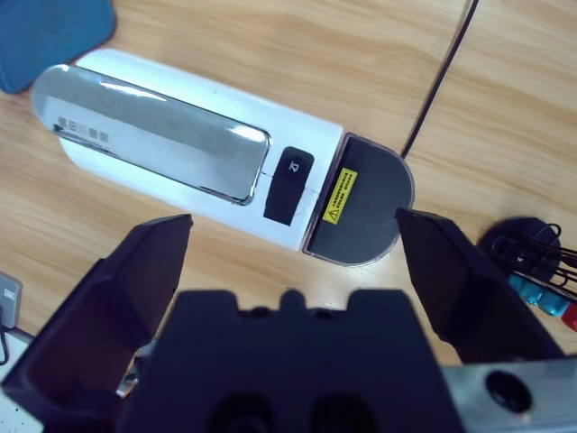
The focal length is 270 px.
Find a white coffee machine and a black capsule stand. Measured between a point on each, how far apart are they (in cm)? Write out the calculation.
White coffee machine: at (181, 145), depth ≈ 17.3 cm
Black capsule stand: at (532, 262), depth ≈ 32.9 cm
Gap across the image ≈ 38.1 cm
Depth gap = 32.9 - 17.3 = 15.6 cm
Straight-line distance = √(gap across the image² + depth gap²) = √(38.1² + 15.6²) = 41.2 cm
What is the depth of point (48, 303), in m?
0.47
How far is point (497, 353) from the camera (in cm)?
6.8
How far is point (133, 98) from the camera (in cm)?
17.4
